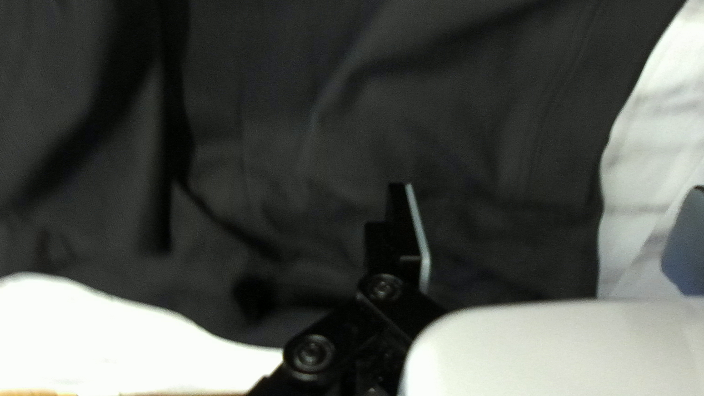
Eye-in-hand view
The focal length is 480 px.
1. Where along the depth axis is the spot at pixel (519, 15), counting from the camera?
About 19.2 cm.
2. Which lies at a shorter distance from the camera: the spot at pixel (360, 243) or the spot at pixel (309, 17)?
The spot at pixel (309, 17) is in front.
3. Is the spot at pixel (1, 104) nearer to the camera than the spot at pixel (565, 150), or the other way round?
the spot at pixel (1, 104)
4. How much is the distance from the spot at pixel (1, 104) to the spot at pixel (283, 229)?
About 11.4 cm.
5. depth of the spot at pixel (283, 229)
Maybe 21.4 cm.
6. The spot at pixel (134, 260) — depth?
Its depth is about 20.7 cm.
